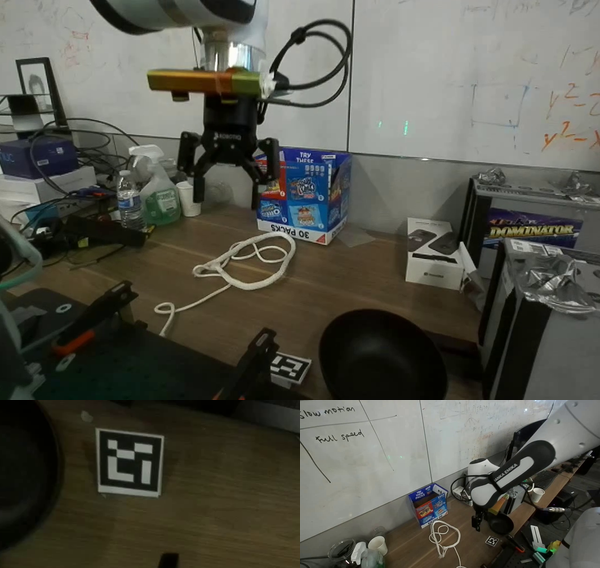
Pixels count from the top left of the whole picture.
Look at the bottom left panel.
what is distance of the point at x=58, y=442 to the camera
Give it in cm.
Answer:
~36.1 cm
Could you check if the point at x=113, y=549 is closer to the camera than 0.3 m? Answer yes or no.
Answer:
no
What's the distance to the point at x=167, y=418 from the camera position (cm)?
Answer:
~41.7 cm
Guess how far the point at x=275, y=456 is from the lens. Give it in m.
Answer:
~0.404 m
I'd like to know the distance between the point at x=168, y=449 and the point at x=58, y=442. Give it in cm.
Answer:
~11.7 cm
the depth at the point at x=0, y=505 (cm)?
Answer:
~43.2 cm
